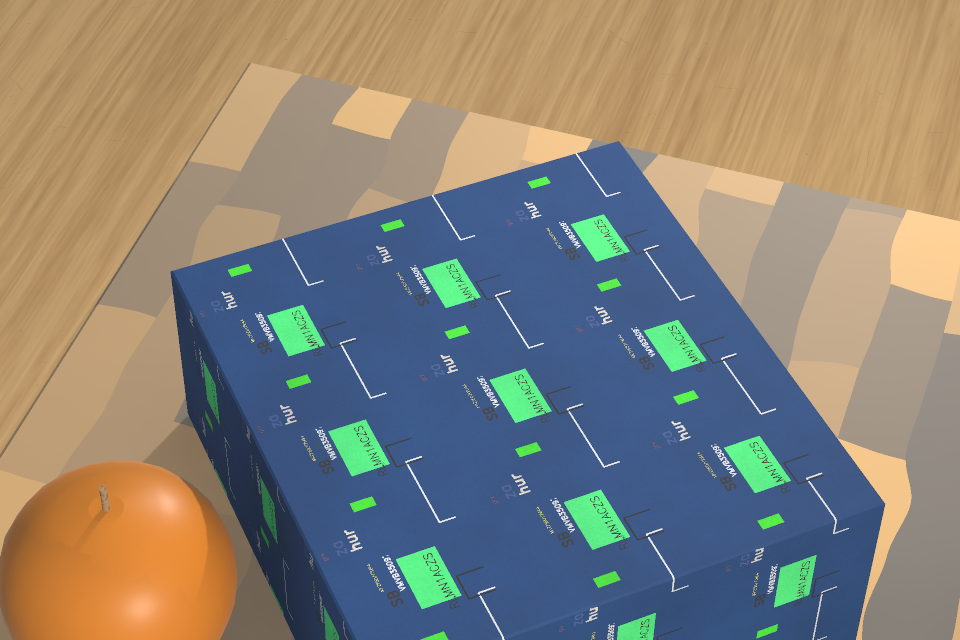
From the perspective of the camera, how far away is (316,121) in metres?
0.977

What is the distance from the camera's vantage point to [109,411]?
858 mm

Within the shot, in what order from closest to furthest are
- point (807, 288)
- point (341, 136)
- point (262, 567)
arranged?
point (262, 567)
point (807, 288)
point (341, 136)

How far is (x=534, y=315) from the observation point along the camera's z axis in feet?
2.586

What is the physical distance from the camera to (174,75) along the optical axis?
2.143 metres

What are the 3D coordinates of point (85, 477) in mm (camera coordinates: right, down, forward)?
(-130, 52, 744)

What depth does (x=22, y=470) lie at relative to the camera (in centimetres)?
83.7

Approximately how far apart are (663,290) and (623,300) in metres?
0.015

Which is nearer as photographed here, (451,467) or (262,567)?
(451,467)

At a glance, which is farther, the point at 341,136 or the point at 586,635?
the point at 341,136

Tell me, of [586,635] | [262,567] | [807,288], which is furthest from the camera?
[807,288]

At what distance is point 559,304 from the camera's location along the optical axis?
79.2 centimetres

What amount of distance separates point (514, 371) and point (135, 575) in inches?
5.75

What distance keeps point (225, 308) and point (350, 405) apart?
64 mm

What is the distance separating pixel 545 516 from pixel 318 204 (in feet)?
0.847

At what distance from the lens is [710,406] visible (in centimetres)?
75.9

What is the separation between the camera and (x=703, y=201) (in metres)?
0.944

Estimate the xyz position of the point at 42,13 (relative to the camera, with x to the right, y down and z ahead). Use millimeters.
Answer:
(-428, -300, 2207)

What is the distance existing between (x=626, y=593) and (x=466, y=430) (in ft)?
0.275

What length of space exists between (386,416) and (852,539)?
6.26 inches

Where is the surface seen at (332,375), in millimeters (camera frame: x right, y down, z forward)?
(-50, 19, 767)

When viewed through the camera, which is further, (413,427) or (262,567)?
(262,567)

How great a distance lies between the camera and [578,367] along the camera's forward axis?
771 mm
